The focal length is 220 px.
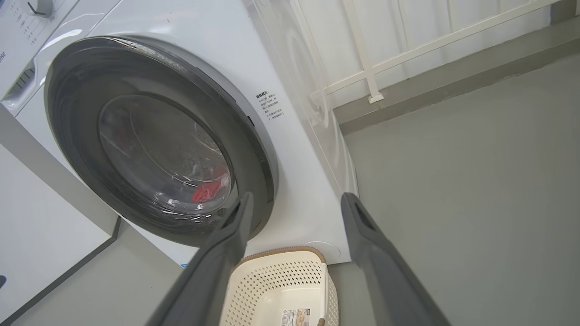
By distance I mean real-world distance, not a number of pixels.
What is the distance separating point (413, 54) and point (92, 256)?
8.183 feet

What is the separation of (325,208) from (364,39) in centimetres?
114.0

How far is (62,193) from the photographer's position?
4.879ft

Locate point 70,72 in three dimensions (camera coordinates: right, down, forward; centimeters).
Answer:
(-34.5, -17.3, 33.4)

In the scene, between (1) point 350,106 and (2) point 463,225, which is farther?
(1) point 350,106

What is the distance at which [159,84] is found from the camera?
346 millimetres

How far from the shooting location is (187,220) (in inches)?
22.73

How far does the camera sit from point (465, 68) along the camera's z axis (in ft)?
3.489

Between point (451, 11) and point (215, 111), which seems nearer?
point (215, 111)

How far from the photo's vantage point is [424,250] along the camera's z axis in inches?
22.16

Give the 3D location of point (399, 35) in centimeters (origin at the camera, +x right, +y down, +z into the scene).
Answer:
(58.6, -77.7, 115.1)

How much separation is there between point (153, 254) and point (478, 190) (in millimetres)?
1477

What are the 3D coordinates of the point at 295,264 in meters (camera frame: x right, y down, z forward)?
(0.017, 0.228, 0.606)

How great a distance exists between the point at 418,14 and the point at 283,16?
99.8 centimetres

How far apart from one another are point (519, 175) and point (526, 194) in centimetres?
7.6

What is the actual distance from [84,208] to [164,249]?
140.4cm

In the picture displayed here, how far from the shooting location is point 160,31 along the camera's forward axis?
330 millimetres

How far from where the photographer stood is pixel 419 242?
23.02 inches

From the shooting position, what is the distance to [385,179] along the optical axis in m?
0.835

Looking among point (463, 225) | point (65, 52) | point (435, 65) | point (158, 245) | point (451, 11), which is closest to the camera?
point (65, 52)

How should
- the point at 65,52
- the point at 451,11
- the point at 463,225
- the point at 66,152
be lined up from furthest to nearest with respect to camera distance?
1. the point at 451,11
2. the point at 463,225
3. the point at 66,152
4. the point at 65,52

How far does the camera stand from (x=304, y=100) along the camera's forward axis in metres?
0.455
